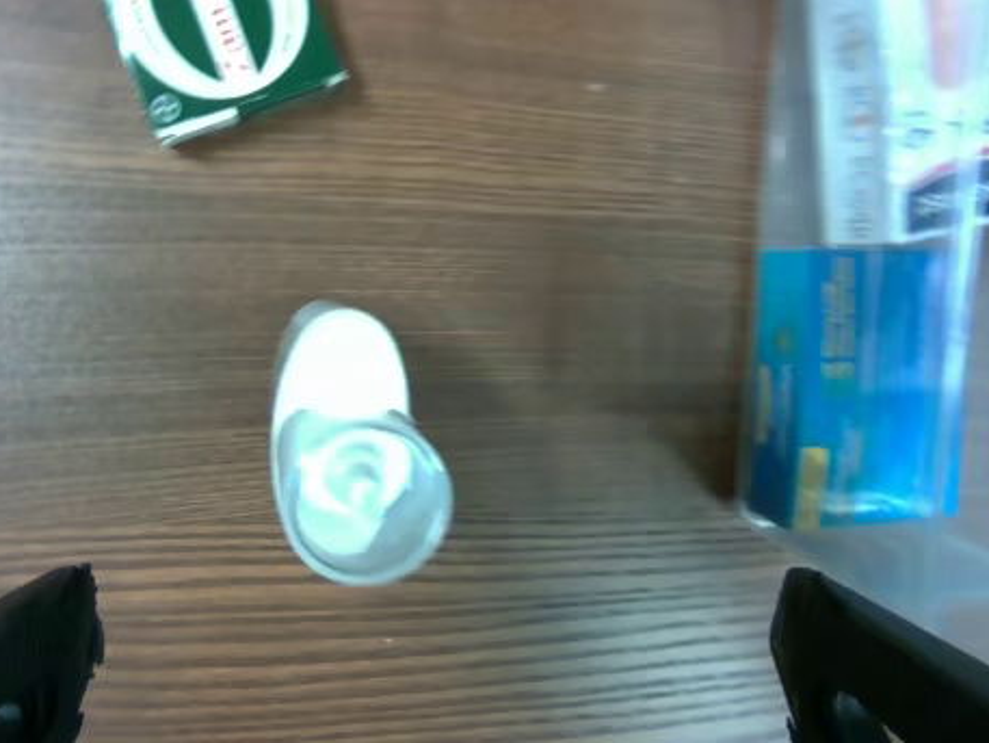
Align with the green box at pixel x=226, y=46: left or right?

left

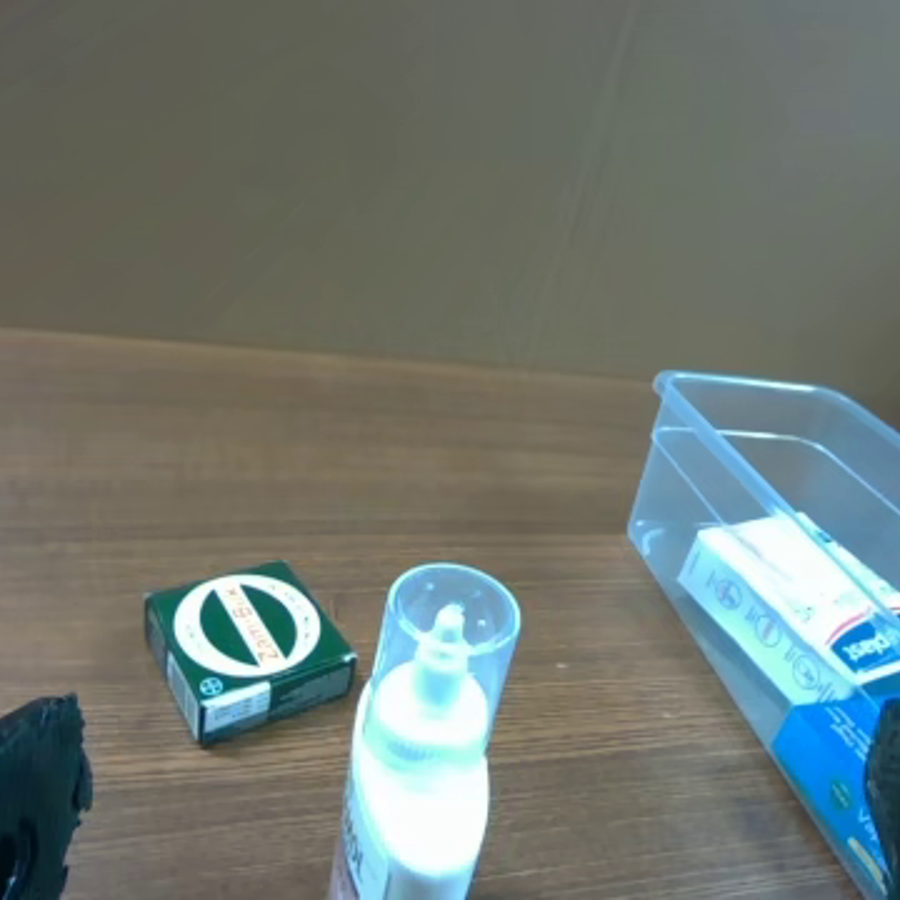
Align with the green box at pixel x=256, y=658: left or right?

left

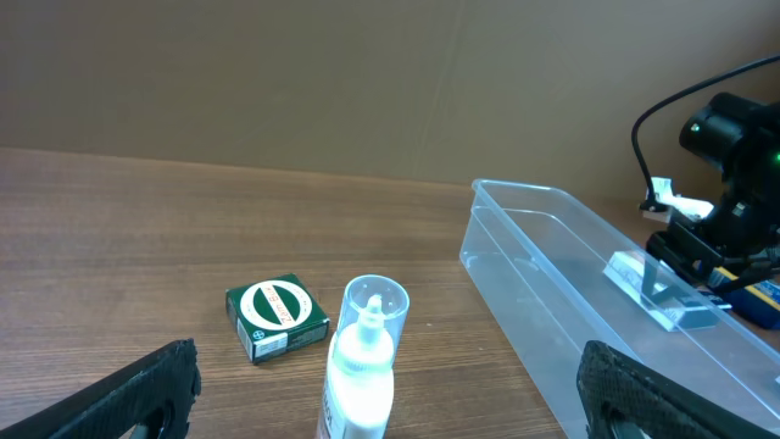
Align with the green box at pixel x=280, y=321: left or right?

left

